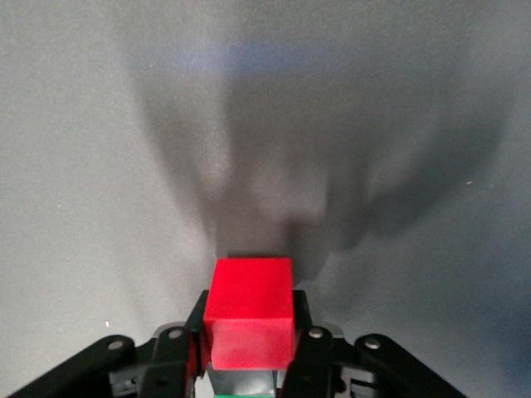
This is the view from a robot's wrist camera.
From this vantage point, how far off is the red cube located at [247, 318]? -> 0.122 m
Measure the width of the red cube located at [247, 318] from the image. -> 0.035 m
